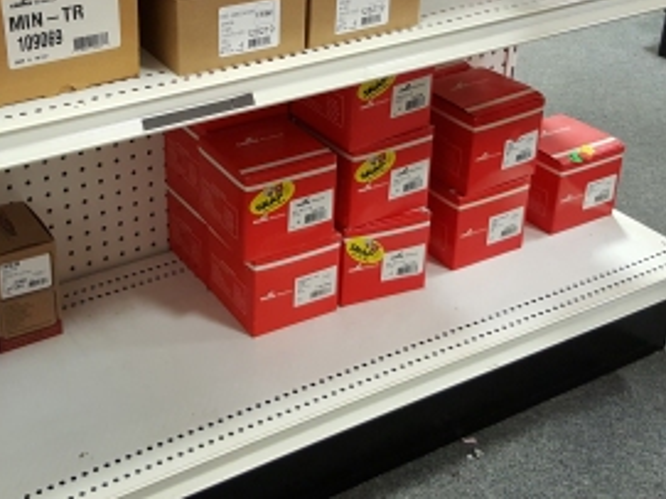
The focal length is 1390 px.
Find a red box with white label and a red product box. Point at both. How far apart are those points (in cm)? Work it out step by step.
Red box with white label: pixel (369, 111), depth ≈ 146.9 cm
Red product box: pixel (269, 188), depth ≈ 143.2 cm
Offset in the image plane ≈ 13.3 cm
Depth offset = 146.9 - 143.2 = 3.7 cm
Distance = sqrt(offset in the image plane^2 + depth offset^2) = sqrt(13.3^2 + 3.7^2) = 13.8 cm
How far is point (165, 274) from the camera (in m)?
1.607
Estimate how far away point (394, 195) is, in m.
1.525
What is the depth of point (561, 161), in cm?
168.1
